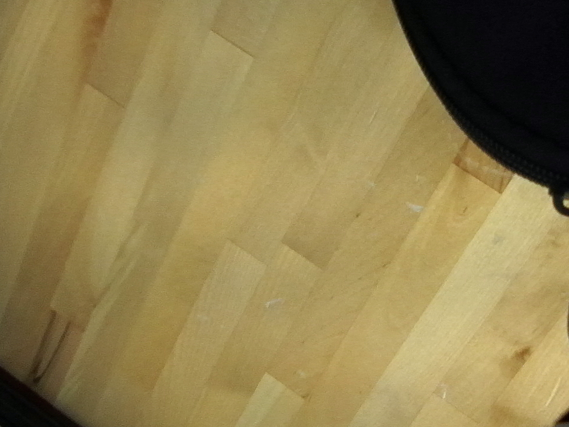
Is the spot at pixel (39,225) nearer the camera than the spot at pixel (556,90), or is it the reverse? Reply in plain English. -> The spot at pixel (556,90).
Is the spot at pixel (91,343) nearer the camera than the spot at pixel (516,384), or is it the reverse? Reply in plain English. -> The spot at pixel (516,384).
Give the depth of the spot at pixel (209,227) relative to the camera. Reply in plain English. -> The camera is 361 mm from the spot at pixel (209,227).
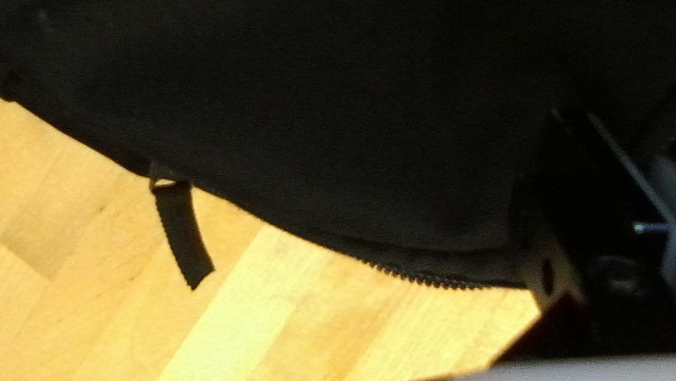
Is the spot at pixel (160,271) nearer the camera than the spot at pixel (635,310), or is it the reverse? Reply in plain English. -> The spot at pixel (635,310).
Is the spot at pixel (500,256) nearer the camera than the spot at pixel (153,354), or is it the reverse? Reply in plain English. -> The spot at pixel (500,256).
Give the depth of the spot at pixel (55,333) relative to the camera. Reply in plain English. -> The camera is 346 mm from the spot at pixel (55,333).
